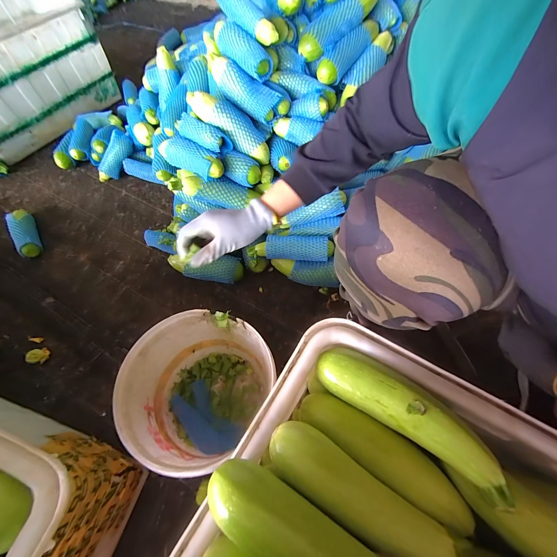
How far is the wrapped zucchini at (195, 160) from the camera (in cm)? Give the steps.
Endpoints: (160, 143), (223, 174)
Real size ≈ 19.3 cm
Apparent size = √((223 − 160)² + (174 − 143)²) = 70 px
Focal length ≈ 270 px
Depth = focal length × real size / apparent size = 270 × 19.3 / 70 = 74.4 cm
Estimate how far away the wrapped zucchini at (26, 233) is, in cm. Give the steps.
Endpoints: (16, 209), (31, 258)
Real size ≈ 16.7 cm
Apparent size = √((31 − 16)² + (258 − 209)²) = 51 px
Depth = focal length × real size / apparent size = 270 × 16.7 / 51 = 88.4 cm
